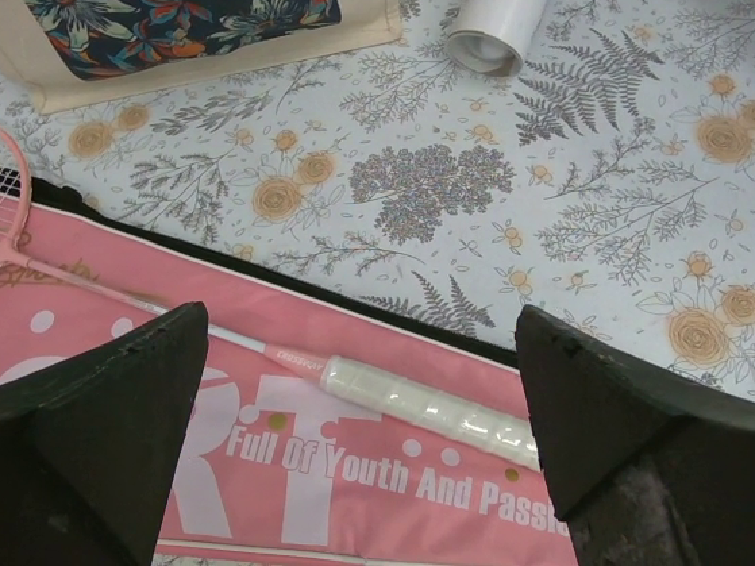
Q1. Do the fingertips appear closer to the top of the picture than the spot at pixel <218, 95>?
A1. No.

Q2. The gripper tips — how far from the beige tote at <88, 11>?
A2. Distance from the fingertips to the beige tote at <88, 11>: 0.350 m.

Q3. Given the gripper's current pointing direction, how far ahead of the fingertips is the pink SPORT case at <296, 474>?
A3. Along the tool axis, the pink SPORT case at <296, 474> sits beyond the tool tip by 0.019 m.

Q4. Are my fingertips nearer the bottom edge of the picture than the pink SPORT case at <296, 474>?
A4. No.

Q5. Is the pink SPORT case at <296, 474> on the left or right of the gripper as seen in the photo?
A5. Relative to the end effector, the pink SPORT case at <296, 474> falls on the left.

